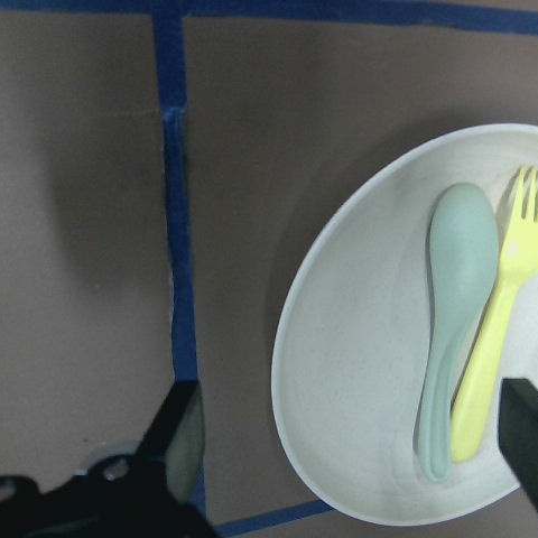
Query: how far do the fingers have to go forward to get to the fork at (529, 235)
Answer in millimeters.
Result: approx. 99 mm
Query: how far do the fingers have to go forward to get to the plate at (354, 324)
Answer in millimeters.
Result: approx. 94 mm
Query: If I wanted my jaws lined up with the fork at (529, 235), how far would I slide sideways, in millimeters?
Result: 88 mm to the right
